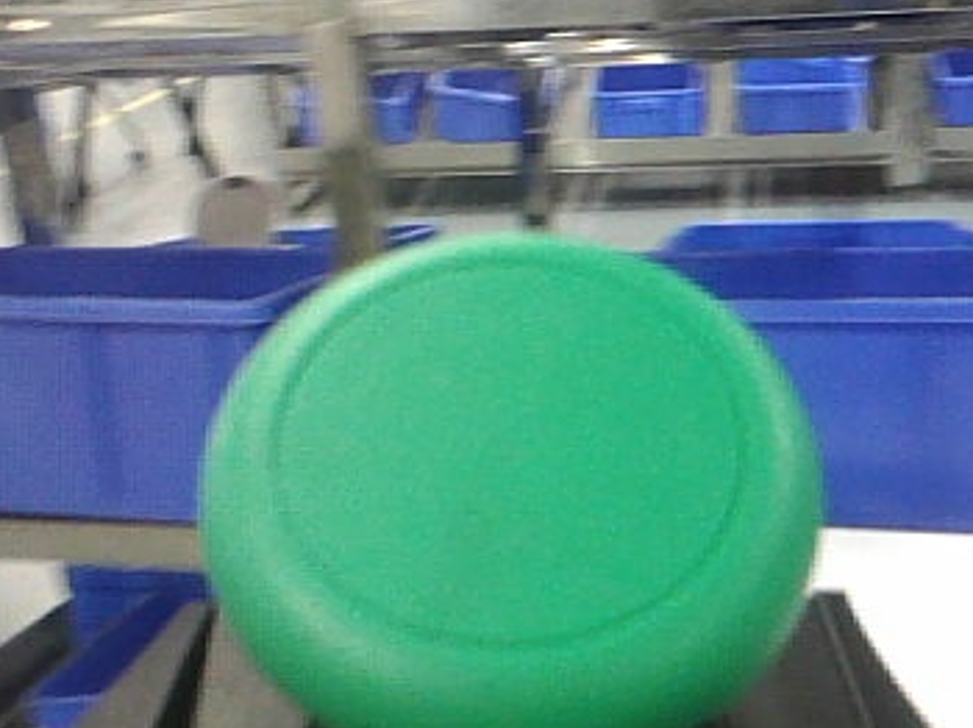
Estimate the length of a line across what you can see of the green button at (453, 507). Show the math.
Physical span ≈ 3.7 cm
Edge pixels: (204, 507), (818, 507)
Span in pixels = 818 - 204 = 614 px
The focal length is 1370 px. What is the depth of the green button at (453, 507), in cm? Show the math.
Distance = focal length * physical span / span in pixels = 1370 * 3.7 / 614 = 8.3 cm
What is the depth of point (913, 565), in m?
0.82
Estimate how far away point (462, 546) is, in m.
0.08
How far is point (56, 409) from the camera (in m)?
1.04
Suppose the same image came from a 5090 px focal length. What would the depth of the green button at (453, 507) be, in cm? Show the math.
Distance = focal length * physical span / span in pixels = 5090 * 3.7 / 614 = 30.7 cm
